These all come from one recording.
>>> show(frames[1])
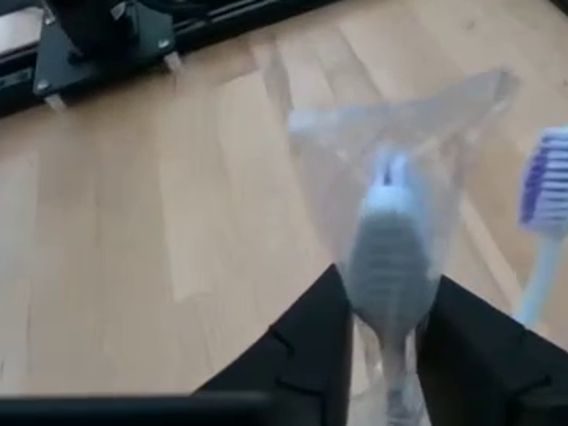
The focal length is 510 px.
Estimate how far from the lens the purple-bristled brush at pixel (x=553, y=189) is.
about 13.8 cm
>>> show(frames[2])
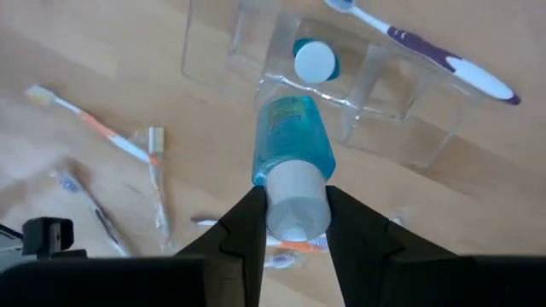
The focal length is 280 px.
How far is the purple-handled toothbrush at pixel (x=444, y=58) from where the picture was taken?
about 21.8 cm
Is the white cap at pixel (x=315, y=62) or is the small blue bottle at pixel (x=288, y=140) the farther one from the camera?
the white cap
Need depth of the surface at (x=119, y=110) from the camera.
about 31.8 cm
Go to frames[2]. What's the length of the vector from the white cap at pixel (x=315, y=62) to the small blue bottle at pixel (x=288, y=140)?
about 7.1 cm
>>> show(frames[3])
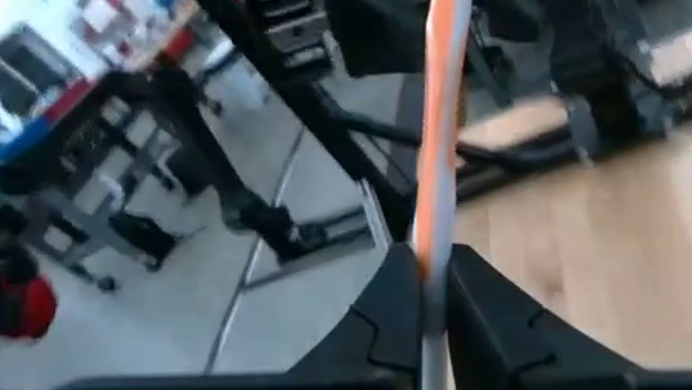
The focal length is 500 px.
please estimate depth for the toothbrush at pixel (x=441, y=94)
about 9.7 cm
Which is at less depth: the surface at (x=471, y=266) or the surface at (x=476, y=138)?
the surface at (x=471, y=266)
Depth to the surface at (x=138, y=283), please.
about 372.0 cm
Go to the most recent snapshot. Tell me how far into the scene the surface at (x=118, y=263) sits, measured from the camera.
about 419.4 cm
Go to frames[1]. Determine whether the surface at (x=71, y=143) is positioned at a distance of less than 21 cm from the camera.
nope
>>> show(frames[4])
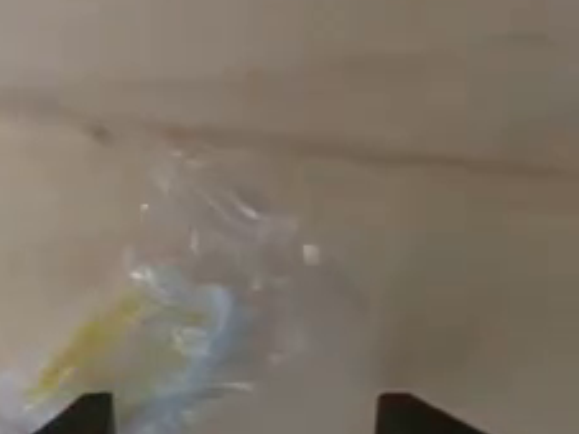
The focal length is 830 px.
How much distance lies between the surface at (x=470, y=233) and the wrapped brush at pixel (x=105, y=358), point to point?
about 5.3 cm
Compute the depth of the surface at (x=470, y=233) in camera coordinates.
about 10.9 cm
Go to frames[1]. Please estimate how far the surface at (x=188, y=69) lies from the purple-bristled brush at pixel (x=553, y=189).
about 36.9 cm
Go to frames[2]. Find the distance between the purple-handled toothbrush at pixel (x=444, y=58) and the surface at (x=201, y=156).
about 25.2 cm
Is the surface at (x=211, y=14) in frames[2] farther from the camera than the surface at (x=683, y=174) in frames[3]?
nope
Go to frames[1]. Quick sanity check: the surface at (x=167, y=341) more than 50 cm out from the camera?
nope
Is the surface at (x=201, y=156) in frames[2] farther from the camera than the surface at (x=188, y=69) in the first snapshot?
nope
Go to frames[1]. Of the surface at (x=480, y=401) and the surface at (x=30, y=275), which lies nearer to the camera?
the surface at (x=480, y=401)
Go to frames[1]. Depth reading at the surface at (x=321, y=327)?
about 7.5 cm
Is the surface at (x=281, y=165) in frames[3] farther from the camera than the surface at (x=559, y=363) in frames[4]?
yep
